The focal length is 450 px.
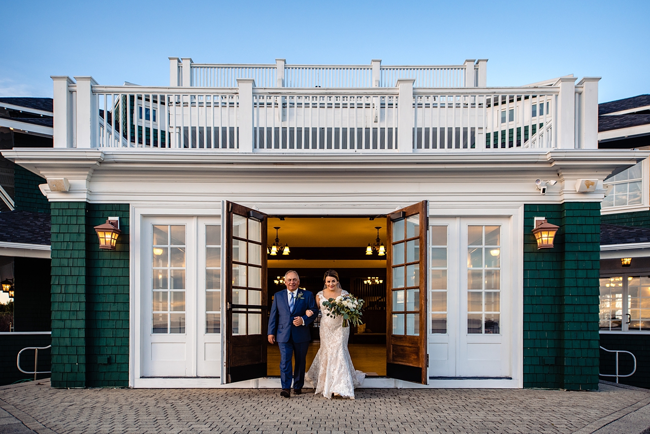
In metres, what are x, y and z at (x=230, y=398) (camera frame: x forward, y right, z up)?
(5.59, -1.17, -2.23)

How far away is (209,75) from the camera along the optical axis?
10.7 meters

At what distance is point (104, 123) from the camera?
6.40m

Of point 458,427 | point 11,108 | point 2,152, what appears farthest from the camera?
point 11,108

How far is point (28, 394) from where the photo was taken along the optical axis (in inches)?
229

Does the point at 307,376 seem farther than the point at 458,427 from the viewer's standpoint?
Yes

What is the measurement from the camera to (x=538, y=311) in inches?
243

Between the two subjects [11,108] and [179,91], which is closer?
[179,91]

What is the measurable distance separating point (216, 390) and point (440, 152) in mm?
4399

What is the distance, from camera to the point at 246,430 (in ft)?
14.0

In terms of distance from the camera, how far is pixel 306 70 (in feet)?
34.8

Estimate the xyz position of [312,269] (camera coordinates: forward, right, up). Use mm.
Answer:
(14117, -403, -1642)

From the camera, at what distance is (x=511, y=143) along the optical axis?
10328mm

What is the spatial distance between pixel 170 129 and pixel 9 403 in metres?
5.44

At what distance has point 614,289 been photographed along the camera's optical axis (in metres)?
9.65

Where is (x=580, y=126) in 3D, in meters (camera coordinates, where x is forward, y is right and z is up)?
(6.30, 3.55, 1.25)

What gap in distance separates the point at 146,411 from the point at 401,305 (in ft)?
10.7

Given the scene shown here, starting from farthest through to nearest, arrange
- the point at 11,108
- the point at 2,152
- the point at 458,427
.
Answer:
1. the point at 11,108
2. the point at 2,152
3. the point at 458,427

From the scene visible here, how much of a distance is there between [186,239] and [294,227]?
4.28 metres

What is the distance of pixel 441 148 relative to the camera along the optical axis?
6410 millimetres

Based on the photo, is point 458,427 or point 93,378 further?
point 93,378

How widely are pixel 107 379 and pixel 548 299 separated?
6097mm

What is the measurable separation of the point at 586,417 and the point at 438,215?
290cm
